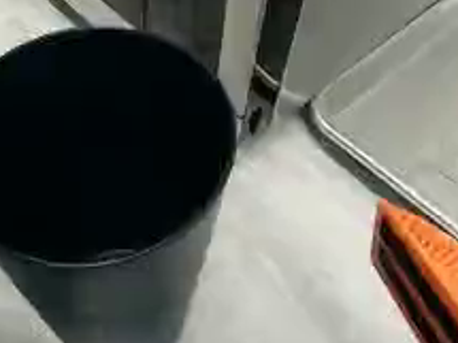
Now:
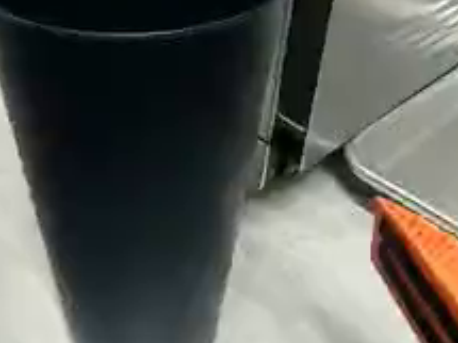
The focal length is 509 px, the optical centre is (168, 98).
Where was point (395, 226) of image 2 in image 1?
on the gripper
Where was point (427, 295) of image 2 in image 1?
on the gripper
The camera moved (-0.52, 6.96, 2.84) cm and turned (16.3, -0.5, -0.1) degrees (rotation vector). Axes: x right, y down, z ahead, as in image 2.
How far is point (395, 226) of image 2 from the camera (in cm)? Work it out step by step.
Match in image 1: it moves with the camera, so can't triangulate
Estimated depth ≈ 16.2 cm
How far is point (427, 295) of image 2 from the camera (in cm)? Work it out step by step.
Match in image 1: it moves with the camera, so can't triangulate
Estimated depth ≈ 14.2 cm
